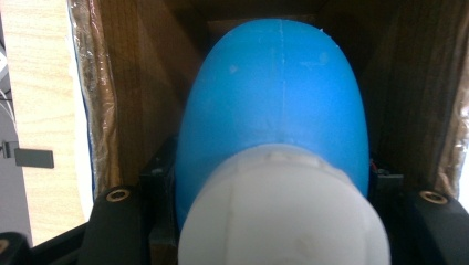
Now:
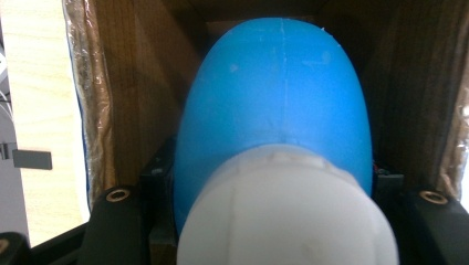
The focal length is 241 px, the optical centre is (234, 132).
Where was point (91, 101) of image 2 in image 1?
[96, 101]
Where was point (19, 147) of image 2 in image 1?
[20, 146]
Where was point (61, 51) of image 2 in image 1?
[62, 50]
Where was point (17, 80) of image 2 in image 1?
[18, 78]
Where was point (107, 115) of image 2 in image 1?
[112, 115]
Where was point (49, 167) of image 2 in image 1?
[51, 165]
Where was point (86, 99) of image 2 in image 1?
[92, 100]
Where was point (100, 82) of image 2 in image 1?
[104, 83]
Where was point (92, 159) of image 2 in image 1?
[97, 159]
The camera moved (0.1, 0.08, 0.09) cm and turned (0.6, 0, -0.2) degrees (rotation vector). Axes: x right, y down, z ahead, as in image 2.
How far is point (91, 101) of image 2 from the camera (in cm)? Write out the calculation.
In image 1: (96, 101)
Lens distortion: small
Without the rotation = (96, 101) rotated by (-0.6, 0, 0.2) degrees = (96, 103)
Shift in x = 96 − 91 = 5 px, too small to triangulate
Estimated depth ≈ 6.6 cm
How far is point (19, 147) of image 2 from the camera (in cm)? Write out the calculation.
In image 1: (20, 146)
Lens distortion: small
Without the rotation = (20, 146) rotated by (-0.6, 0, 0.2) degrees = (20, 148)
Shift in x = 20 − 19 = 1 px, too small to triangulate
Estimated depth ≈ 27.1 cm
